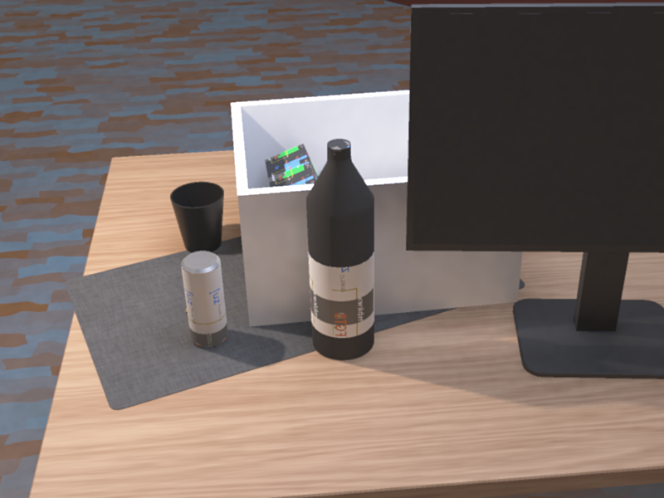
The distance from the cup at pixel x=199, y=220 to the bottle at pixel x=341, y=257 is 0.36 meters.
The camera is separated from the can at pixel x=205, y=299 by 1.28 meters.
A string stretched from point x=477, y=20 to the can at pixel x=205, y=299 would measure 0.52 meters.
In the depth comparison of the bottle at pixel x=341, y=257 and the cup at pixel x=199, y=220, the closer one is the bottle.
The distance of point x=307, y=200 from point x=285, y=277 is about 0.17 meters.
